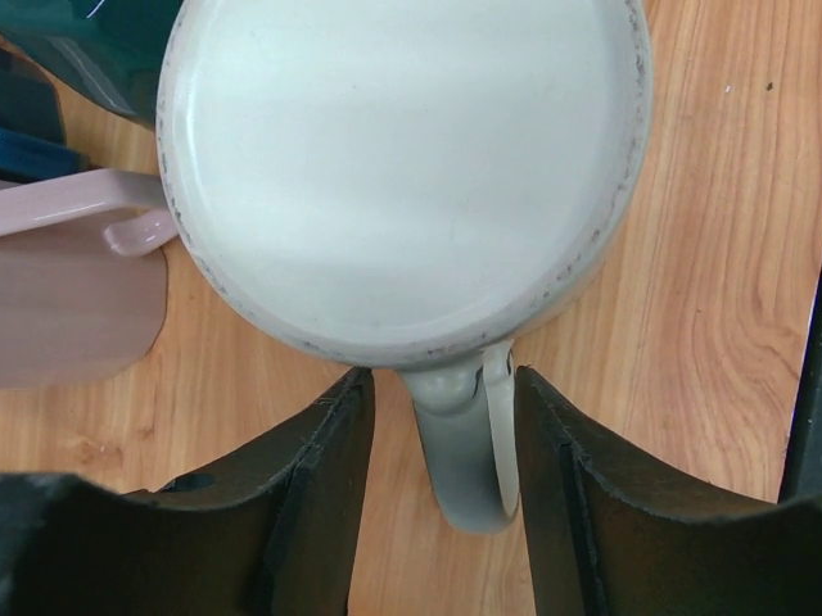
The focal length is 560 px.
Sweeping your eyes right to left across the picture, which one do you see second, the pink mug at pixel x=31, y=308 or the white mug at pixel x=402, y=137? the pink mug
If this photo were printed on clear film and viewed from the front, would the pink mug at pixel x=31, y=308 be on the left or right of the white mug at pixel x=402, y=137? left
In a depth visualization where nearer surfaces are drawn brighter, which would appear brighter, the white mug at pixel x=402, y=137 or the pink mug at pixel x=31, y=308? the white mug
